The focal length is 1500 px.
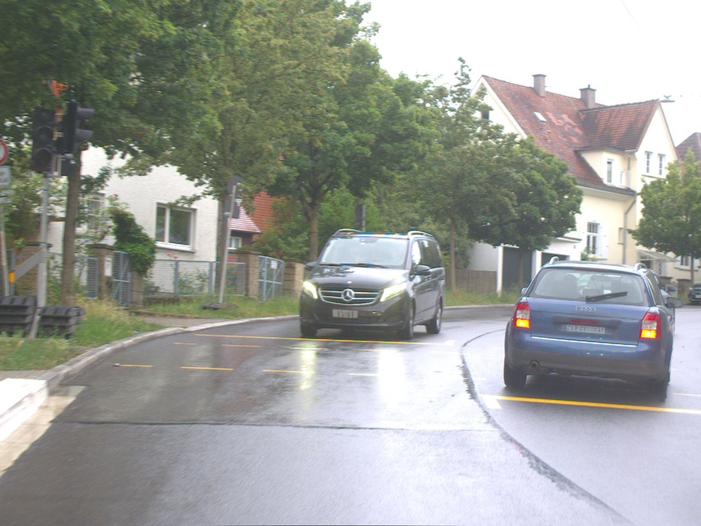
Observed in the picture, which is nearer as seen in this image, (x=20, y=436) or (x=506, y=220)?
(x=20, y=436)

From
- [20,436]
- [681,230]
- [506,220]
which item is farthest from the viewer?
[681,230]

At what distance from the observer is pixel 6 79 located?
639 inches

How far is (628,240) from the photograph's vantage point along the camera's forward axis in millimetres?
72697

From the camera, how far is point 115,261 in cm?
3485

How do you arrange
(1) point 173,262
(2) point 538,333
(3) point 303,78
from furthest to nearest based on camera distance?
(1) point 173,262
(3) point 303,78
(2) point 538,333

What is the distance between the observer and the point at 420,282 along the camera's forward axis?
25279 millimetres

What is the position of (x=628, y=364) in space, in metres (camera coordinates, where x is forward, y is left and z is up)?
(14.85, -2.74, -1.00)

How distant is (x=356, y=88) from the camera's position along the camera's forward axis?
38.1 m

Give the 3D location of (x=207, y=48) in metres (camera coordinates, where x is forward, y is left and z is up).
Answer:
(23.76, 2.27, 3.37)

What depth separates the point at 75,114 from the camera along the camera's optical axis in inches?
759

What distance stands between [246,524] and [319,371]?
29.7ft

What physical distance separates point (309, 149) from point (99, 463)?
2511cm

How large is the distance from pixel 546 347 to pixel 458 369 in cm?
314

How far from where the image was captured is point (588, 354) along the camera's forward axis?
1483cm

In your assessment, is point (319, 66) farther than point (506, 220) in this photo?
No

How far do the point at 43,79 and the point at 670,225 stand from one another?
52555 millimetres

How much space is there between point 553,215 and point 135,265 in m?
20.8

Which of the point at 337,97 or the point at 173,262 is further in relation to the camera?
the point at 173,262

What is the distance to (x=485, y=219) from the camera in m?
50.7

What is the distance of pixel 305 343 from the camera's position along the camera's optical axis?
21656 millimetres

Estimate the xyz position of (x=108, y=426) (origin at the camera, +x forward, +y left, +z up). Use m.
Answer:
(11.69, 1.89, -1.27)

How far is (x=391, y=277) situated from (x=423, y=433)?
1323 cm
